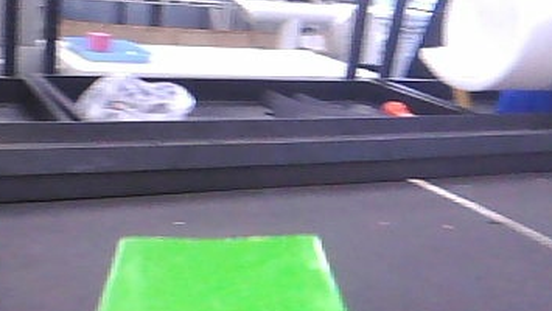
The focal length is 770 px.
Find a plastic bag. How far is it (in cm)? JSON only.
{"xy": [117, 98], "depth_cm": 177.3}
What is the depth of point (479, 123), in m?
1.546
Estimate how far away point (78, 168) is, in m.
1.023
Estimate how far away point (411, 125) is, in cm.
145.0
